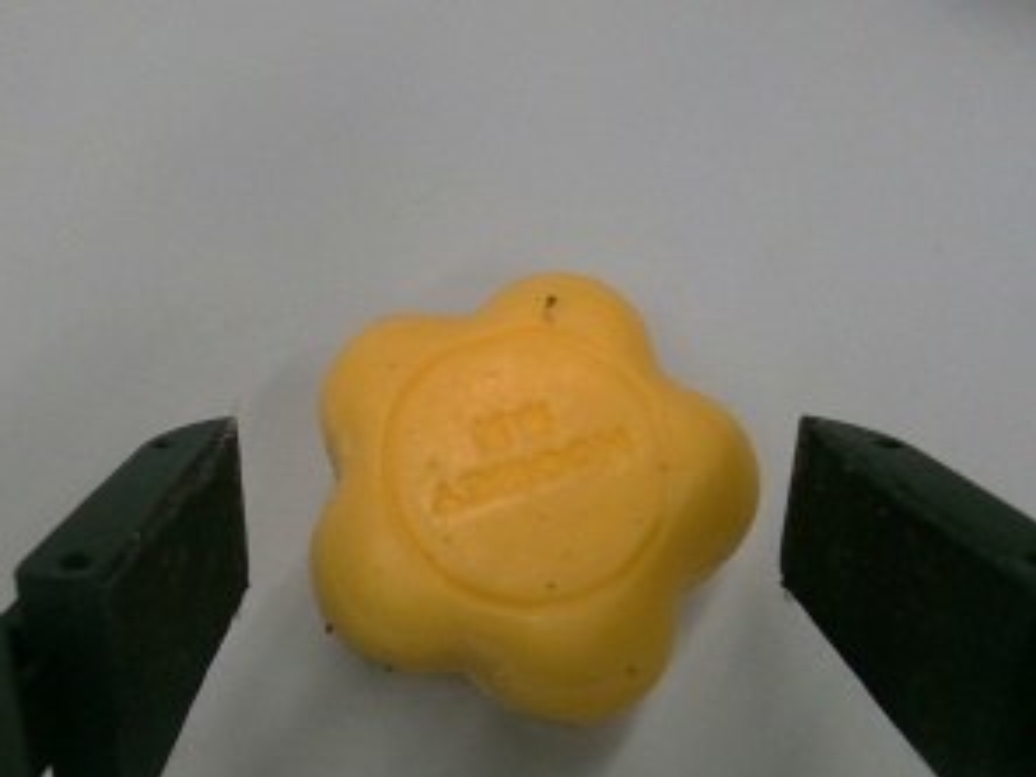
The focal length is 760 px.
Judging by eye, the yellow flower-shaped soap bar is 0.100 m from the camera.
